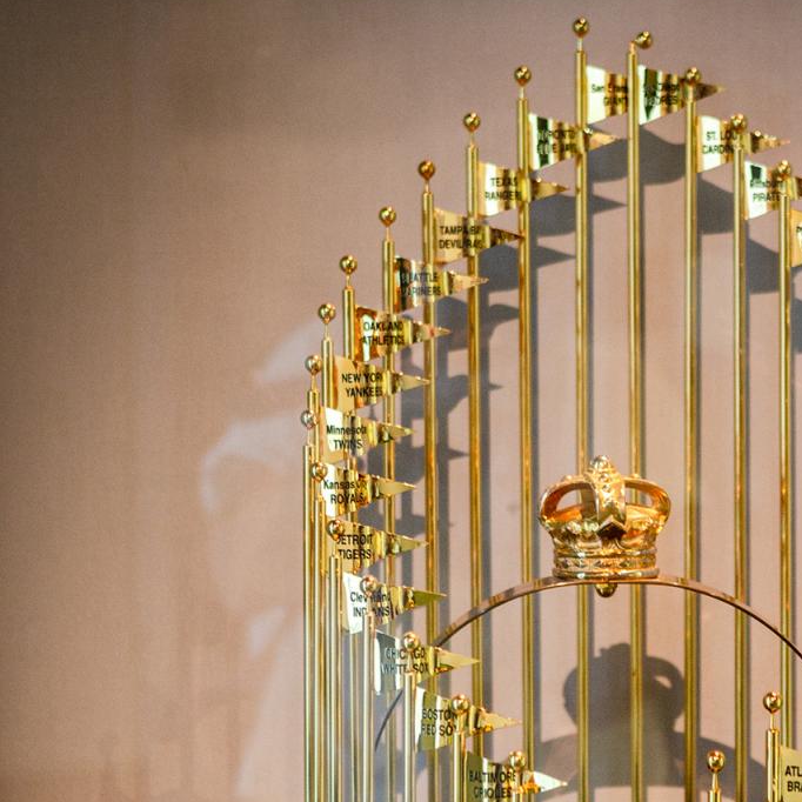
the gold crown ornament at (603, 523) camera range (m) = 1.3
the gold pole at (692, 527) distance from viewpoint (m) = 1.5
